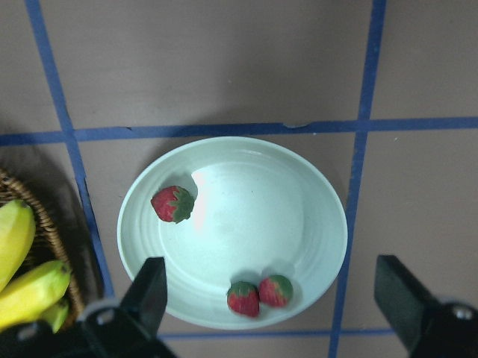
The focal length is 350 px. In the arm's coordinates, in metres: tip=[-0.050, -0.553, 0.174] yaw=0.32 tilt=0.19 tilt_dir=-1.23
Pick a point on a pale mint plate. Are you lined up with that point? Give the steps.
Pale mint plate: pixel (267, 216)
Going straight down, the gripper lands at: (261, 162)
Error right in the image ≈ 0.006 m
Error up in the image ≈ -0.056 m
Image right, in the arm's axes = (cos(yaw), sin(yaw)) = (cos(0.32), sin(0.32)) = (0.949, 0.315)
Image up, in the arm's axes = (-sin(yaw), cos(yaw)) = (-0.315, 0.949)
Move = error right × image right + error up × image up = 0.006 × (0.949, 0.315) + (-0.056) × (-0.315, 0.949) = (0.023, -0.051) m
New position = tip + move = (-0.050, -0.553) + (0.023, -0.051) = (-0.027, -0.604) m
Length of the move = √(0.023² + (-0.051)²) = 0.056 m
Lined up (within 0.02 m)? 0.056 ≥ 0.02, so no
